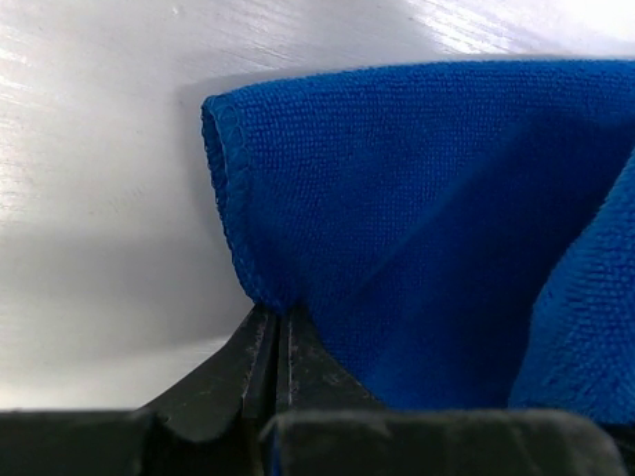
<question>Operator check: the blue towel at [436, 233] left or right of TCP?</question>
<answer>Right for the blue towel at [436, 233].</answer>
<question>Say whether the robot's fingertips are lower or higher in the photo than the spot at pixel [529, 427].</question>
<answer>The robot's fingertips are higher in the photo.</answer>
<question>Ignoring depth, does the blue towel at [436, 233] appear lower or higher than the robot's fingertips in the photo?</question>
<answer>The blue towel at [436, 233] is higher in the photo.</answer>
